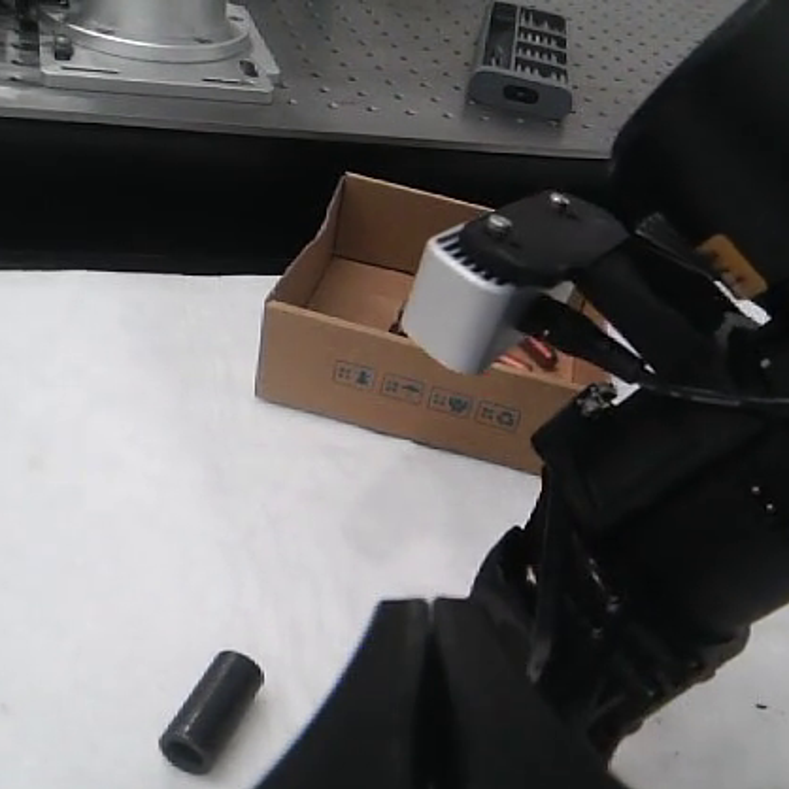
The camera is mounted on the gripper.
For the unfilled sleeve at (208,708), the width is 1.8 centimetres.
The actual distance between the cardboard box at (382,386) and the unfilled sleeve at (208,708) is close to 16.4 centimetres.
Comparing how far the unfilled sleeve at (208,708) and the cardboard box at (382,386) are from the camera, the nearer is the unfilled sleeve.
